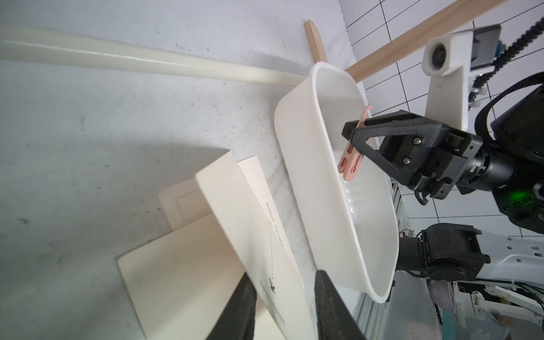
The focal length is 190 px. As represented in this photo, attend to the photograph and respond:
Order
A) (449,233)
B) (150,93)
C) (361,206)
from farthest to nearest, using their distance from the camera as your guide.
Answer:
(449,233) > (361,206) > (150,93)

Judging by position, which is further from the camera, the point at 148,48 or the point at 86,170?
the point at 148,48

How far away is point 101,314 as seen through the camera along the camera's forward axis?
91mm

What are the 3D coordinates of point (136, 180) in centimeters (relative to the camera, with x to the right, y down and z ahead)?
(-8.3, 0.5, 11.0)

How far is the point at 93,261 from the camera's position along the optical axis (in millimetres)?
92

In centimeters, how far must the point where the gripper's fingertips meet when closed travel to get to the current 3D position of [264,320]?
9.1

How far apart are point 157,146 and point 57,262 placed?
0.067 meters

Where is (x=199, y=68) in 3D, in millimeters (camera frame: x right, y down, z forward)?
(-65, -77, 154)

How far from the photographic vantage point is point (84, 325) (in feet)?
0.283

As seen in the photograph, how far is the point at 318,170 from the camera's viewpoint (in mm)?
180

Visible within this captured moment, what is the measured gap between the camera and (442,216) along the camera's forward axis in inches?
23.11

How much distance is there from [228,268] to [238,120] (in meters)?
0.117

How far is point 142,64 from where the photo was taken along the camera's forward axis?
122mm

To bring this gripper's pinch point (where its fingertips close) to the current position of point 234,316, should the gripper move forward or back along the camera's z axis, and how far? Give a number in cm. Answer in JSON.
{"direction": "back", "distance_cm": 2.9}

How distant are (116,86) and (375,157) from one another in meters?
0.220

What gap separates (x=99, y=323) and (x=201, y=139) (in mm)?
109

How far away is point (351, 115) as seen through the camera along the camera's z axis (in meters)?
0.289

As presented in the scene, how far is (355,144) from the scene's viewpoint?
20.2 centimetres

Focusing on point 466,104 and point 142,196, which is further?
point 466,104

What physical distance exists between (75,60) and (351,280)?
9.89 inches

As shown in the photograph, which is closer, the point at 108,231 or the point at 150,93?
the point at 108,231

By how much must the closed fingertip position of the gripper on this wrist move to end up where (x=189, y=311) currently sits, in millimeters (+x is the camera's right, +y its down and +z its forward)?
(-57, 32, 24)

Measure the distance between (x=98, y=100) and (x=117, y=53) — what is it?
0.101 ft

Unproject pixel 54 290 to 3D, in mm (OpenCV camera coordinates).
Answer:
(-97, 48, 82)

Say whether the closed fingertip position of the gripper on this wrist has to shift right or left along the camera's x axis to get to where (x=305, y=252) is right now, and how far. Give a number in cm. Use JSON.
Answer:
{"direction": "right", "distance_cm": 2.8}

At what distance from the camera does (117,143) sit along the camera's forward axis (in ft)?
0.348

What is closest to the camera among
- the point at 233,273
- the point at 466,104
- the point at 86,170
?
the point at 86,170
